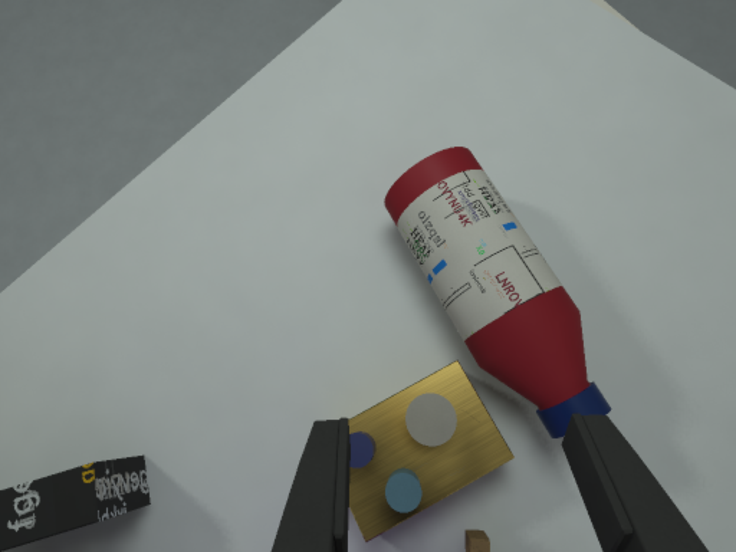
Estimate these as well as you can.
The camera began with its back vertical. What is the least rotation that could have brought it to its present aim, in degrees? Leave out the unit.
73
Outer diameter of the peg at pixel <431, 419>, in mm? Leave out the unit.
23
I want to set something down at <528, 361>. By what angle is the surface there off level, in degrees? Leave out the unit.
39
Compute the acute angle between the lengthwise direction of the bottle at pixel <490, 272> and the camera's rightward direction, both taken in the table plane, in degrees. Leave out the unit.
63
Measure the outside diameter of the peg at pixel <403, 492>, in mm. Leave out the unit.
15
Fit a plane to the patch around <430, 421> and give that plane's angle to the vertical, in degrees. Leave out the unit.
90
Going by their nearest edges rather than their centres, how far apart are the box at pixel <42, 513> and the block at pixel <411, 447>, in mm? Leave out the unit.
98
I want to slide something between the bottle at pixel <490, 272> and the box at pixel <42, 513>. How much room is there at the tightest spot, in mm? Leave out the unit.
177
